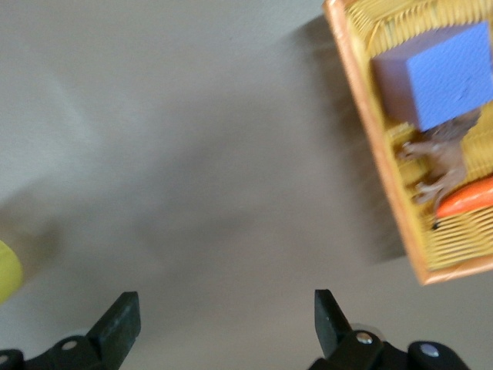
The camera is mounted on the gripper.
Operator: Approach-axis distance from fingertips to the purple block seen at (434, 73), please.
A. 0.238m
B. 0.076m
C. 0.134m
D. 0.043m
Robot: B. 0.076m
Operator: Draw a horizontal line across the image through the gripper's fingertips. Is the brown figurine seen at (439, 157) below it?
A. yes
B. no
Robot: B. no
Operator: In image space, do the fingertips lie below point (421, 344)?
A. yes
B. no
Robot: B. no
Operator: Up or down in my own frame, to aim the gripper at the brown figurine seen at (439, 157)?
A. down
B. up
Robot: B. up
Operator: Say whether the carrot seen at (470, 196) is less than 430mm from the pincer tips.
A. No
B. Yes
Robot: B. Yes
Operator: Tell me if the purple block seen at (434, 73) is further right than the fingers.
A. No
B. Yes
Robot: B. Yes
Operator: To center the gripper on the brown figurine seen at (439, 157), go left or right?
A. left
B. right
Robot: B. right
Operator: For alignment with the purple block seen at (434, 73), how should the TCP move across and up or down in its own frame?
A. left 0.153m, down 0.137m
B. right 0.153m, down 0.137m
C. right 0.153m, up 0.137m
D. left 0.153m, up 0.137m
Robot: C. right 0.153m, up 0.137m
